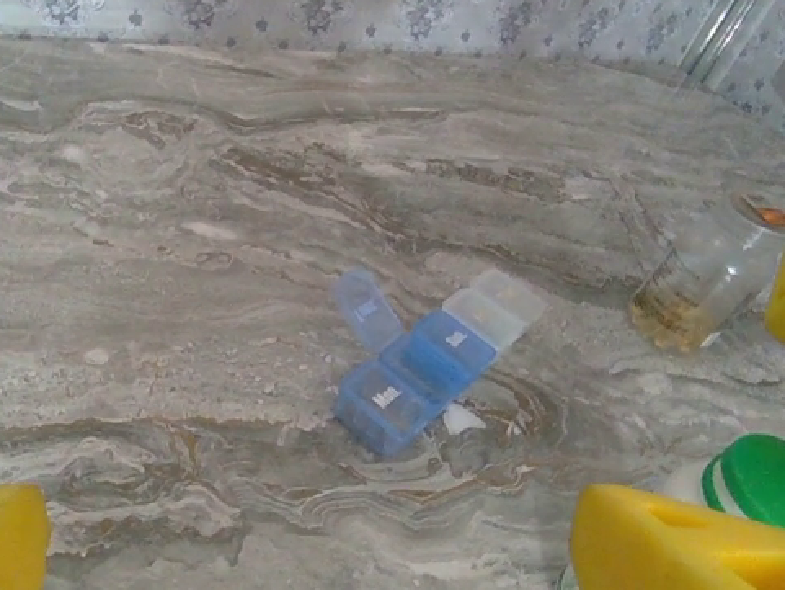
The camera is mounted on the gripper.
Question: After a quarter turn to the right, which edge would the jar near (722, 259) be closer to, the bottom or top?
Answer: bottom

Question: To centre the jar by trimming the frame, which side should I trim, left or right?
Answer: left

Question: If a sensor reports each object's distance from the lens in meters, which reading would be lower, the jar or the bottle near (761, 479)?
Answer: the bottle

Question: If the arm jogs its gripper a bit to the right in the camera image, does that move it away from or toward the bottle near (761, 479)?
Answer: toward

